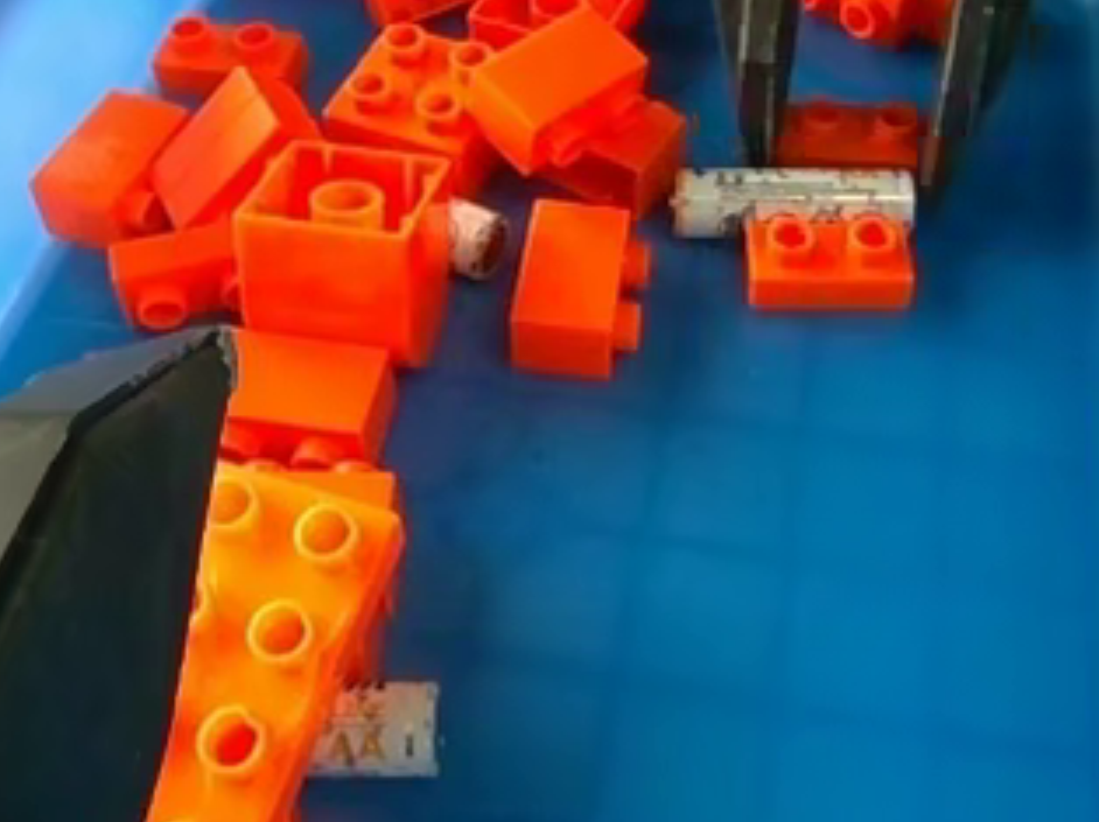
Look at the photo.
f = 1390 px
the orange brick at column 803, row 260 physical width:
17 mm.
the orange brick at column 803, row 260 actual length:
30 mm.
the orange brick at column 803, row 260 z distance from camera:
248 mm.
